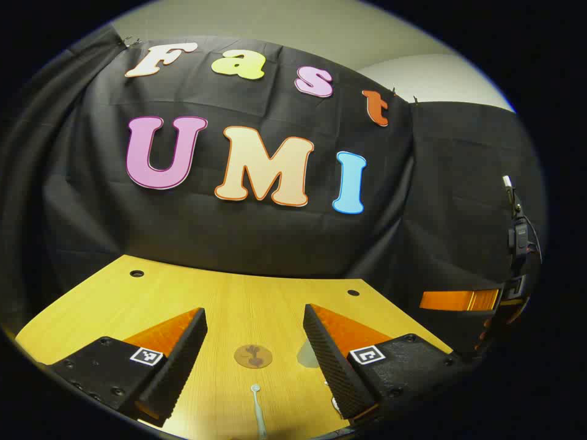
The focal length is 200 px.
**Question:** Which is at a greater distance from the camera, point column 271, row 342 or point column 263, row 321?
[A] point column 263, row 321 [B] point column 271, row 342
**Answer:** [A]

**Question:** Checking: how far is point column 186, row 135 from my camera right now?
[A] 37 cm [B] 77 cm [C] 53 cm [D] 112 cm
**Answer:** [C]

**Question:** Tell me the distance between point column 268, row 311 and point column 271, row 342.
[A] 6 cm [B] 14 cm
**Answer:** [B]

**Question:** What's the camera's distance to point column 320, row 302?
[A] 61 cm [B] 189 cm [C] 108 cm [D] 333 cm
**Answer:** [A]

